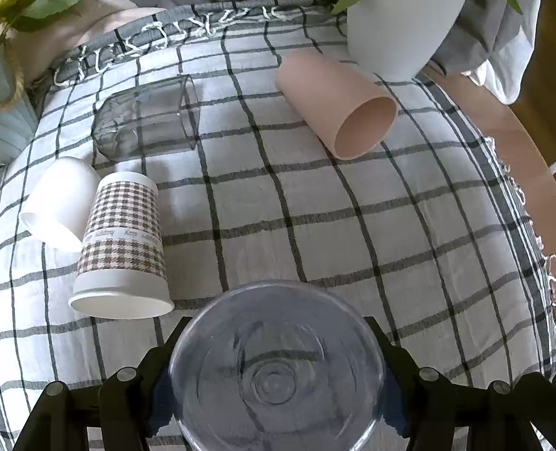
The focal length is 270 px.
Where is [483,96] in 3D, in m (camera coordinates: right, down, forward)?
(0.358, -0.239, 0.335)

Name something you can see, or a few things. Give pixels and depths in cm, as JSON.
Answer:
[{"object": "bench", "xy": [369, 238], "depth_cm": 21.4}]

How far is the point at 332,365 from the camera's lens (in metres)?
0.078

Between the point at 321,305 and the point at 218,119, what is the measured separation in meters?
0.233

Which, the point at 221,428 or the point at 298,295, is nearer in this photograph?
the point at 221,428

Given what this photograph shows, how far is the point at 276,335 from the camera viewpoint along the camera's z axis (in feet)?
0.261

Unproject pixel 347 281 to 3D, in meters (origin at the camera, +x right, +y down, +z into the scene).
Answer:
(0.053, 0.042, 0.199)

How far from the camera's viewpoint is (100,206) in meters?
0.155

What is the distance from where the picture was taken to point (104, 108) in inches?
8.06

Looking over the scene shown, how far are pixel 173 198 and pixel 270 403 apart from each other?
192mm

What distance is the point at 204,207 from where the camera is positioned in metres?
0.220

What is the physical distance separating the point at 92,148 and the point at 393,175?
322 millimetres

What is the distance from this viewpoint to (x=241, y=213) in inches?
8.61

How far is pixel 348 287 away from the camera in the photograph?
0.197m

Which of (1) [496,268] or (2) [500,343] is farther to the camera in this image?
(1) [496,268]

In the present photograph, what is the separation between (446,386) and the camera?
0.063 m

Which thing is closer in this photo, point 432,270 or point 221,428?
point 221,428

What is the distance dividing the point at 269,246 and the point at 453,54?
0.426m
